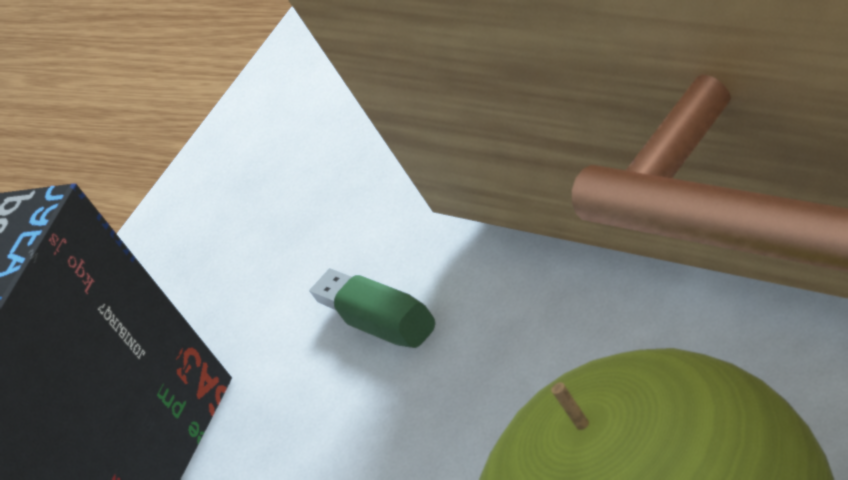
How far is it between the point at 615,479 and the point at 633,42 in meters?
0.096

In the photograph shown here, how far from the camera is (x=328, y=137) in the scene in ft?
2.072

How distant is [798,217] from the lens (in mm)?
394

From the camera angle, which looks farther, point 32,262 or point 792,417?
point 32,262

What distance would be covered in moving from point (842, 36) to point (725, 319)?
0.113m

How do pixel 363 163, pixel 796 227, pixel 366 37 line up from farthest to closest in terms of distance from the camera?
pixel 363 163 → pixel 366 37 → pixel 796 227

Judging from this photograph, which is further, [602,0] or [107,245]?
[107,245]

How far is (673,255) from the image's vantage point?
0.503 m

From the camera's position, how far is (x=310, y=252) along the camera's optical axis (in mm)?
597

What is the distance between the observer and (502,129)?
0.507 m

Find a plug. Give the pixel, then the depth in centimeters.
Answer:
(375, 308), 54.6 centimeters

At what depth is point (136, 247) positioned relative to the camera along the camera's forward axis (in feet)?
2.099

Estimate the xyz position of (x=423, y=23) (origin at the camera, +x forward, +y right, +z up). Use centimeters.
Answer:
(49.2, 0.0, 4.7)

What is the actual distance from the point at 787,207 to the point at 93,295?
7.78 inches

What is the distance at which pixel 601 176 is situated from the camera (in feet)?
1.409

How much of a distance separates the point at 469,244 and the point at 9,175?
193.6 centimetres

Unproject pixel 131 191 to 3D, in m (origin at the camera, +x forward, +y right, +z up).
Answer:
(2.298, -0.296, 0.049)

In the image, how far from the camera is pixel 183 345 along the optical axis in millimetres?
559
